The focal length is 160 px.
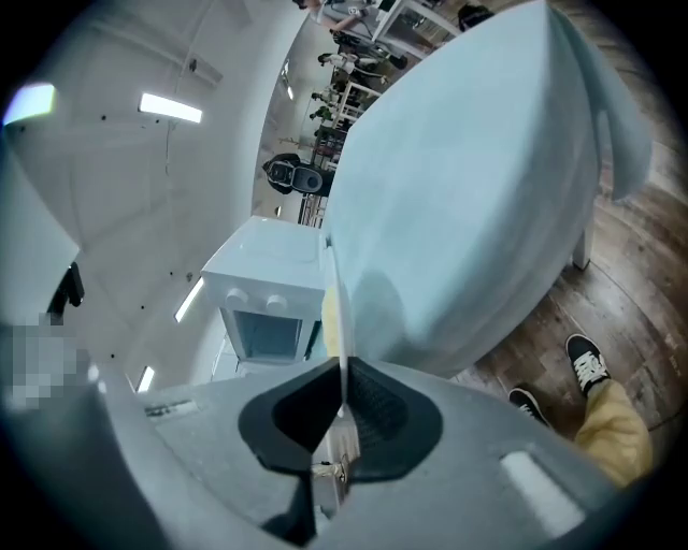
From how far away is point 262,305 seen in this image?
11.96 inches

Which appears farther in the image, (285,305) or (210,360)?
(210,360)

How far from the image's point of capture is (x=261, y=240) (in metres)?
0.371

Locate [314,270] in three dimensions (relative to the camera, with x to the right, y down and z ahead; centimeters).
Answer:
(-6.8, -1.7, 34.2)

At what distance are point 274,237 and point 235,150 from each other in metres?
4.107

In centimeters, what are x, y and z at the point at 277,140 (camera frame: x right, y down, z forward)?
(-177.2, -357.9, 329.0)

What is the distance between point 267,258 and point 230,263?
0.245 feet

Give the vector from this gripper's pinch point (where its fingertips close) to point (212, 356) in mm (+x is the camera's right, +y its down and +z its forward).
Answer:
(-3047, 1730, 2775)

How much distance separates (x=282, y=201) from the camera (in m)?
4.343

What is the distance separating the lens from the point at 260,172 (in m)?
3.329

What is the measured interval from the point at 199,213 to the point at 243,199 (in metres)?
1.232

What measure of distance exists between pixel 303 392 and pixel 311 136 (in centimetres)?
521.0

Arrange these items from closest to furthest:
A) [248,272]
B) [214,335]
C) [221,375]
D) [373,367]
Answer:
[373,367], [248,272], [221,375], [214,335]

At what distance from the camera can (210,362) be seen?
9.052 ft

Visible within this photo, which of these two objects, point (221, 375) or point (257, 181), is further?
point (257, 181)

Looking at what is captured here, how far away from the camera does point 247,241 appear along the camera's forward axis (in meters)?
0.348

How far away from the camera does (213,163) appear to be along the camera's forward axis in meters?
2.569

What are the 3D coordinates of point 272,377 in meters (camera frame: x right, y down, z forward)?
(-0.038, 0.051, 0.072)

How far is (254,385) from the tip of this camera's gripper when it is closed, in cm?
5.7

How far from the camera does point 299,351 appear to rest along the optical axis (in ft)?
1.689

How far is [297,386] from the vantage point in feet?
0.223

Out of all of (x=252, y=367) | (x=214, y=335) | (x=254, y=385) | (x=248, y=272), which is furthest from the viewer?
(x=214, y=335)

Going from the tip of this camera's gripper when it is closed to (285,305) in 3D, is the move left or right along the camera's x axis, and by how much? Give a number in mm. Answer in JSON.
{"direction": "left", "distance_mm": 113}

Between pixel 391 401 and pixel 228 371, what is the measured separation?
13.823 feet

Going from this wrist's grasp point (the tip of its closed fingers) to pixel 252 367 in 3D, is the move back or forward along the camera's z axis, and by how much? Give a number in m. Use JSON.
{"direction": "forward", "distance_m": 0.378}

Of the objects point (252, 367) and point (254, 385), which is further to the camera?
point (252, 367)

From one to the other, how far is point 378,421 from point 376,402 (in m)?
0.013
